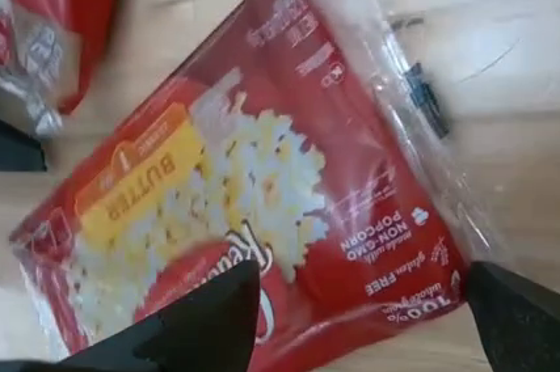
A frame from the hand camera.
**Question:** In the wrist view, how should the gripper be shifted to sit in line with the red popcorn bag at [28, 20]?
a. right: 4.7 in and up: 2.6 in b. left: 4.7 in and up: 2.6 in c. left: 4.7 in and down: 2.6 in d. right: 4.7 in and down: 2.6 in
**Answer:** b.

